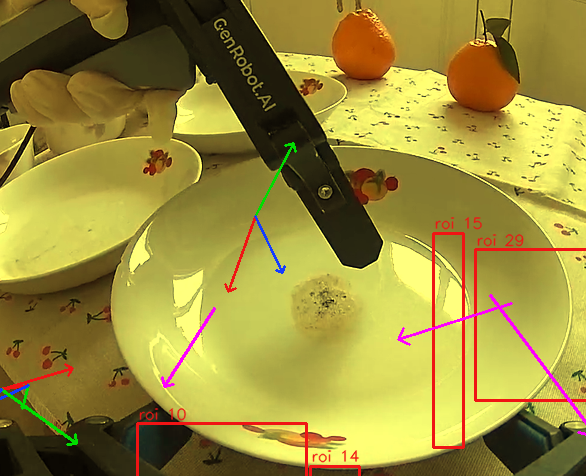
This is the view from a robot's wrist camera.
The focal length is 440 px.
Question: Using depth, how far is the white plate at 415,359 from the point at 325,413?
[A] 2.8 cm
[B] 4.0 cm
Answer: [B] 4.0 cm

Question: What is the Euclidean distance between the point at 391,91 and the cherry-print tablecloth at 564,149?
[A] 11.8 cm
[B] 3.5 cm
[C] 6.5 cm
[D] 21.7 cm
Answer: [D] 21.7 cm

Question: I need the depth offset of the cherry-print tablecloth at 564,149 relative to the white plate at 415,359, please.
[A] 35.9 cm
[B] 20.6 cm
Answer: [B] 20.6 cm

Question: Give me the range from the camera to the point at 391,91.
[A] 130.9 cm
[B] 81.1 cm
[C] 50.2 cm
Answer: [C] 50.2 cm

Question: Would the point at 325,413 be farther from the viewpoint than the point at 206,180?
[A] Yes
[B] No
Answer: [B] No

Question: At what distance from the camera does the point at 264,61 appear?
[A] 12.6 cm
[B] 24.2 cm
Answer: [A] 12.6 cm

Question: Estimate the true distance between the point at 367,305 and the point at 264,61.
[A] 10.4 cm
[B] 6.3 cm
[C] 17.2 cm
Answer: [A] 10.4 cm

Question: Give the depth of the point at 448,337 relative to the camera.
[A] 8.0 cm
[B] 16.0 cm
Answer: [B] 16.0 cm

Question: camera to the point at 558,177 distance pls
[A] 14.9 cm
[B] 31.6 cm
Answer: [B] 31.6 cm

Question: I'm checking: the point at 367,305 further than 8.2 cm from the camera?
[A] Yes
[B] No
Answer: [A] Yes

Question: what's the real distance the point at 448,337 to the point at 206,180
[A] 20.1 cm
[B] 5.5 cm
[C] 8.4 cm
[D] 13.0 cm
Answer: [D] 13.0 cm

